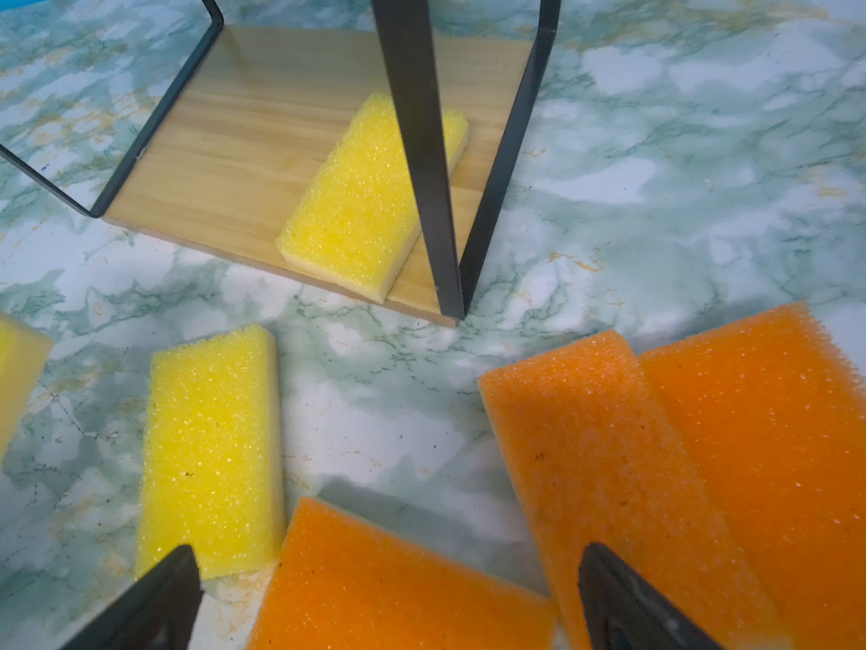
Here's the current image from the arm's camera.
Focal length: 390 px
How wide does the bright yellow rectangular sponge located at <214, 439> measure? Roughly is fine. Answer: Around 7 cm across.
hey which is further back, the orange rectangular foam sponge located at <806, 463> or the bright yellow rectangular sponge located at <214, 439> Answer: That would be the bright yellow rectangular sponge.
